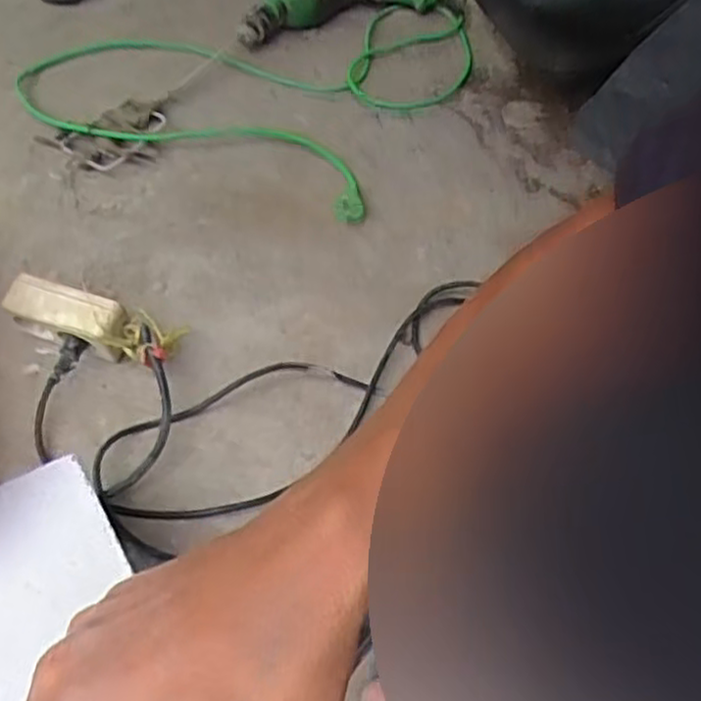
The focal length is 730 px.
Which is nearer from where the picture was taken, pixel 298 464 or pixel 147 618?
pixel 147 618

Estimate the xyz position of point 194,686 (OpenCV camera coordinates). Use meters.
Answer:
(-0.045, 0.098, 0.214)

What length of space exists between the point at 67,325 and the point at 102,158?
264 mm

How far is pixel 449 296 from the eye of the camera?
747mm

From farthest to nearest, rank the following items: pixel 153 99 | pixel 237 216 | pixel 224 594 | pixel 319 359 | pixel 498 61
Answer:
pixel 498 61 > pixel 153 99 > pixel 237 216 > pixel 319 359 > pixel 224 594

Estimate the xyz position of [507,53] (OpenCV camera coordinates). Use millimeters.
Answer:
(223, -422, 1032)

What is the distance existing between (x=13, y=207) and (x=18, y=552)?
435mm

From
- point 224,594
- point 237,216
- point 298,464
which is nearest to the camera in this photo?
point 224,594

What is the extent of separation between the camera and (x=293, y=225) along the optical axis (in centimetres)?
78.0

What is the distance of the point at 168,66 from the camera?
2.914ft

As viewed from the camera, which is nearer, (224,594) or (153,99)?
(224,594)

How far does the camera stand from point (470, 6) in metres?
1.023

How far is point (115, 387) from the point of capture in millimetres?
655

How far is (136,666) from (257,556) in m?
0.048

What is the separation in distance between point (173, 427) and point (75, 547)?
17.6cm

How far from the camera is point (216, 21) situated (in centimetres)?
92.0

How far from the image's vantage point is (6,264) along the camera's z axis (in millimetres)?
717

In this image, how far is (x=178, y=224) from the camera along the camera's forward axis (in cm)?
77.1

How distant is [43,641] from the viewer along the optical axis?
43.7cm

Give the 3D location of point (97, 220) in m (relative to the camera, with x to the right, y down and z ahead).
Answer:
(-0.264, -0.136, 0.762)

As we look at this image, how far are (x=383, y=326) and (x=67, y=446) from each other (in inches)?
11.78

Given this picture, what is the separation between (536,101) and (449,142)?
0.211 meters

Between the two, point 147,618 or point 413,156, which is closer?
point 147,618
